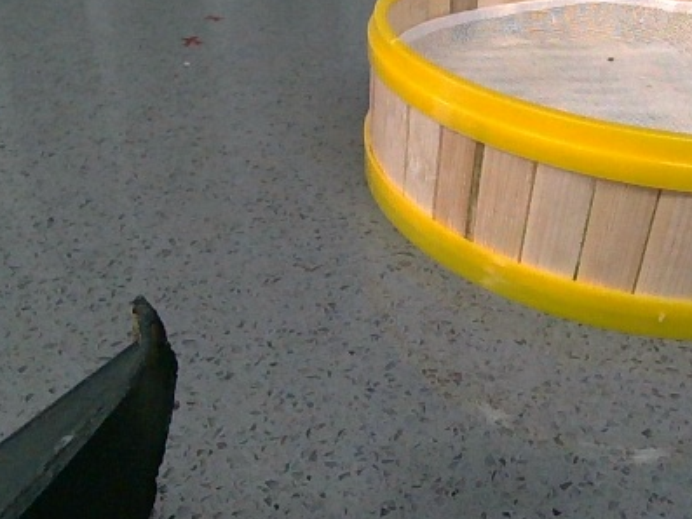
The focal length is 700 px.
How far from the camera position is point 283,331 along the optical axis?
21.4cm

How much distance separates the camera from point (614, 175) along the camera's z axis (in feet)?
0.606

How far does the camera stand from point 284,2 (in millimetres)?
503

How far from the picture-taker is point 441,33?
0.327m

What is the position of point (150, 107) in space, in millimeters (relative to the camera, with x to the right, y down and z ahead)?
(-96, -75, 346)

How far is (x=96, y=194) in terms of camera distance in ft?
0.912

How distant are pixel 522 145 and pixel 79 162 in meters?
0.193

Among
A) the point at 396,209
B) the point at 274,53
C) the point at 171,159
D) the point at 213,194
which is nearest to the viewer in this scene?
the point at 396,209

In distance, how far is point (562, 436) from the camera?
0.181 metres

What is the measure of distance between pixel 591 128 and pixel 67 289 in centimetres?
16.9

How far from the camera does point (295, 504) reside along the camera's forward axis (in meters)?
0.166

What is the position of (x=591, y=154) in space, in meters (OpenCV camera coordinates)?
(0.067, -0.029, 0.185)

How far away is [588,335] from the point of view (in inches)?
8.39

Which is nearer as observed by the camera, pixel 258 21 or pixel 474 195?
pixel 474 195

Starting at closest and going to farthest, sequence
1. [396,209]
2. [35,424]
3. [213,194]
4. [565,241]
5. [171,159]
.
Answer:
[35,424], [565,241], [396,209], [213,194], [171,159]

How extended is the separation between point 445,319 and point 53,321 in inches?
4.69

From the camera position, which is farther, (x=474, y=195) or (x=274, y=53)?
(x=274, y=53)

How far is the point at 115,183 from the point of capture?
0.284 m

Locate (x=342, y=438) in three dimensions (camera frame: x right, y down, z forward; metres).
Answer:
(-0.001, 0.045, 0.181)

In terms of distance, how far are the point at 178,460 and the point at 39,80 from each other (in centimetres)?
27.2

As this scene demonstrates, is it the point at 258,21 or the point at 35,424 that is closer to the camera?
the point at 35,424

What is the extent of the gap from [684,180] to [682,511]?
8.3 cm

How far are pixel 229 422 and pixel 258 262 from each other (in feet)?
0.230
